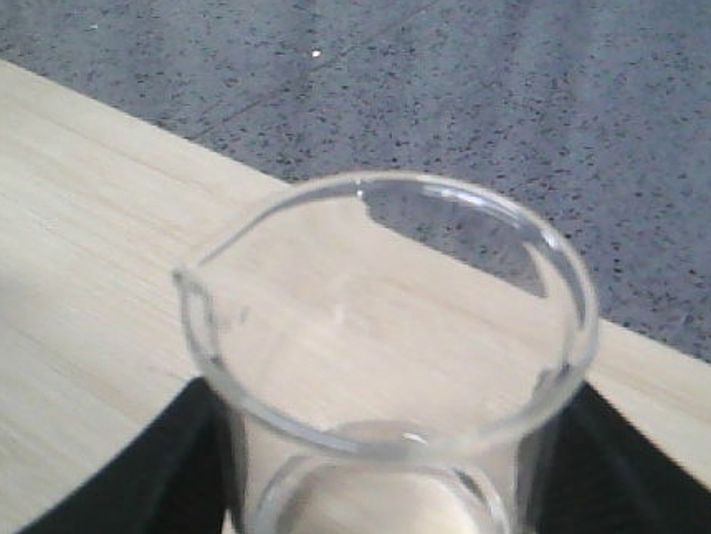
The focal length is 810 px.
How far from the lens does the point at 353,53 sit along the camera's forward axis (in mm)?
333

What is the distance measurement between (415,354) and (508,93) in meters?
0.19

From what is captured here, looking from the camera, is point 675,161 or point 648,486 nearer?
point 648,486

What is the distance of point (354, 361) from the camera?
14.0 centimetres

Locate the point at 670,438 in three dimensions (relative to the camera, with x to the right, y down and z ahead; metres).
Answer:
(0.061, 0.033, 0.156)

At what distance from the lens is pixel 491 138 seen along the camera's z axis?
282 mm

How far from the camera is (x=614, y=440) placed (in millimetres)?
94

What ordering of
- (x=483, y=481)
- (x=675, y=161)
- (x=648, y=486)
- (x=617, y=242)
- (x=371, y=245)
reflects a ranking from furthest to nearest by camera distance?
(x=675, y=161), (x=617, y=242), (x=371, y=245), (x=483, y=481), (x=648, y=486)

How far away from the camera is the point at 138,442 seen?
0.314 ft

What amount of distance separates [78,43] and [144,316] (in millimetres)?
191

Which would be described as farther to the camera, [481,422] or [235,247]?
[481,422]

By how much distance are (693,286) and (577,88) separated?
0.12 m

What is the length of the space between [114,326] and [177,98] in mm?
140

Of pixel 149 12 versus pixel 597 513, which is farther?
pixel 149 12

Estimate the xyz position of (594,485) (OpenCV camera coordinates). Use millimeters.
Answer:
(27, 25, 93)

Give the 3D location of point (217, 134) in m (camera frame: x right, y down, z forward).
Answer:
(-0.047, -0.045, 0.277)

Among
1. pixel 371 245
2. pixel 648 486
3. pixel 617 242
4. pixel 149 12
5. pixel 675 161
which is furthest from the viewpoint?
pixel 149 12

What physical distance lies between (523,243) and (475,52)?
0.23 meters

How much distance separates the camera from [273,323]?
13.0cm

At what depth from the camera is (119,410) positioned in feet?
0.53

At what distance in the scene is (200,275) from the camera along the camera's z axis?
11.9 centimetres

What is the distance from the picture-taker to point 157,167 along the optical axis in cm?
22.6

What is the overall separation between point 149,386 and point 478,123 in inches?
6.64
